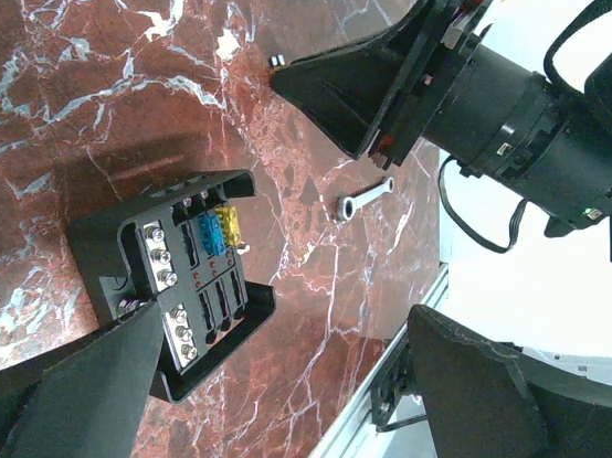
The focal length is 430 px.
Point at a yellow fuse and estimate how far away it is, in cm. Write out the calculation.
Position in the image: (227, 213)
Edge pixels: (225, 207), (234, 245)
Apparent span = sqrt((234 - 225)**2 + (245 - 207)**2) = 39 px
Actual span ~ 1.9 cm
Depth = focal length * actual span / apparent span = 430 * 1.9 / 39 = 20.9 cm
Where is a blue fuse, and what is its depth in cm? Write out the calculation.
Position in the image: (210, 226)
Edge pixels: (207, 215), (216, 255)
Apparent span = sqrt((216 - 207)**2 + (255 - 215)**2) = 41 px
Actual span ~ 1.9 cm
Depth = focal length * actual span / apparent span = 430 * 1.9 / 41 = 19.9 cm
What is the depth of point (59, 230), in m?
0.169
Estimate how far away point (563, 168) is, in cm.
21.5
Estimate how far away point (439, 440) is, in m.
0.119
